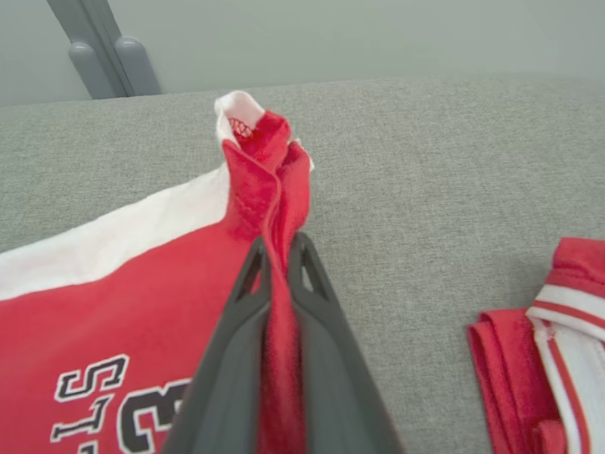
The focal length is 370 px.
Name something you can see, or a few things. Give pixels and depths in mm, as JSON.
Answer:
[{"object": "garment", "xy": [11, 321], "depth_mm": 144}]

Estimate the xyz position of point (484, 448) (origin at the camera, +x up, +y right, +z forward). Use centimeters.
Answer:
(-9.3, 7.6, 16.5)

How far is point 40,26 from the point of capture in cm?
45.2

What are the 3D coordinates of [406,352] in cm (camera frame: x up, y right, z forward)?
(-5.9, 4.8, 18.1)

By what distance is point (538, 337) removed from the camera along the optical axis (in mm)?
174

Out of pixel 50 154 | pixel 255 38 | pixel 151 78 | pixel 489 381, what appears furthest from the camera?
pixel 151 78

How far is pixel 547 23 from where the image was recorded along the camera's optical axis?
0.528m

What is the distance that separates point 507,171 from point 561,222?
0.136 ft

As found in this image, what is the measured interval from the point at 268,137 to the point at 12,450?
137 millimetres

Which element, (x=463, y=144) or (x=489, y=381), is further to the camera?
(x=463, y=144)

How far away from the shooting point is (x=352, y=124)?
10.13 inches

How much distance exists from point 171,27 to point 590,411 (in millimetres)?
552

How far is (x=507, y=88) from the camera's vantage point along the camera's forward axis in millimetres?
289

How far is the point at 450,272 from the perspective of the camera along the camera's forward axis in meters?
0.203

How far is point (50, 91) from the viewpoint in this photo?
0.543 metres

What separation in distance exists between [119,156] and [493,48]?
0.556m

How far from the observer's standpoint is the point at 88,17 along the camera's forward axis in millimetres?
453

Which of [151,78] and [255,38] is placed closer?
[255,38]
